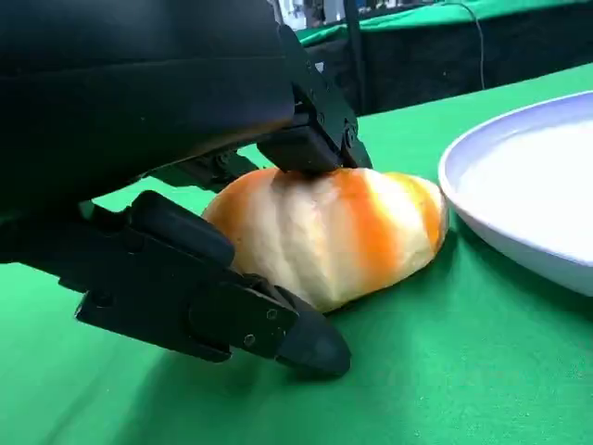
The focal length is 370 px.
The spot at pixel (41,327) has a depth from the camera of 18.5 cm.
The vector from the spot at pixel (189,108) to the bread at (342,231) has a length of 6.6 cm.
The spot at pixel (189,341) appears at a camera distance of 8.7 cm.
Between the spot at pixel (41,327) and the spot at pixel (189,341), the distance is 14.7 cm.
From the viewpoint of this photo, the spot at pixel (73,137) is 5.6 cm away.
